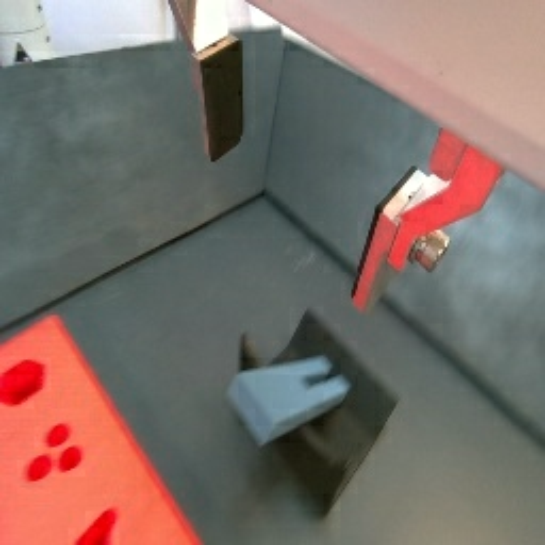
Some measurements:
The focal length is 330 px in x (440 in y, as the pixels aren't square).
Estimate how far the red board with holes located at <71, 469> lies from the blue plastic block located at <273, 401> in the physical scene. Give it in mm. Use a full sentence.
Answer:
Measured in 3D, the distance from the blue plastic block located at <273, 401> to the red board with holes located at <71, 469> is 162 mm.
